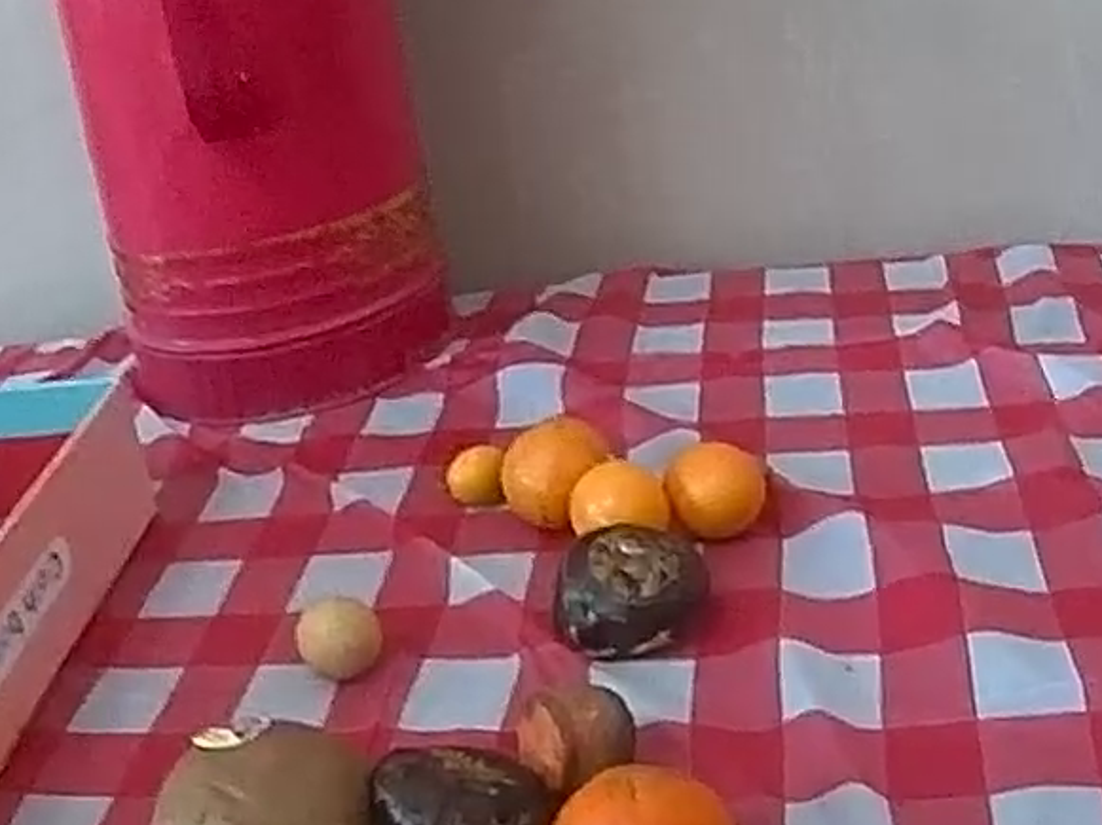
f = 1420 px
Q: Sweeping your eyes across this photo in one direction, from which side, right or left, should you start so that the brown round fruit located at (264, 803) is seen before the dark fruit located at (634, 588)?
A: Left.
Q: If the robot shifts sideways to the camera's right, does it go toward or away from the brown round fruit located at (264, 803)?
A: Away from.
